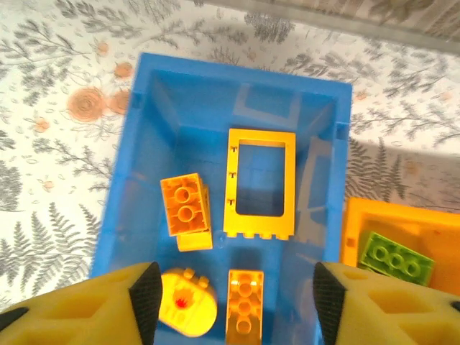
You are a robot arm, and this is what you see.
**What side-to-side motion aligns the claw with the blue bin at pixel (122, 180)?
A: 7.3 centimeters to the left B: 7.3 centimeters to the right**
A: 7.3 centimeters to the left

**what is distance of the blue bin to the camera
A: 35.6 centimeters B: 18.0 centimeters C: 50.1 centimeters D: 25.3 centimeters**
B: 18.0 centimeters

